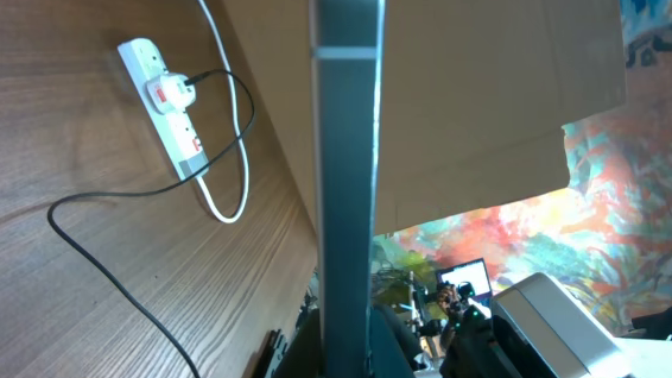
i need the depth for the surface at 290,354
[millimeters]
69 mm
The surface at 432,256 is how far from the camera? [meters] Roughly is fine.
2.58 m
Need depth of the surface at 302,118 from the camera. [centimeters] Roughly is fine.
95 cm
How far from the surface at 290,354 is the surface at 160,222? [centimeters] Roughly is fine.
50 cm
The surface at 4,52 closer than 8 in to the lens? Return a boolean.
False
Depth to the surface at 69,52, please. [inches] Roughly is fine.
18 in
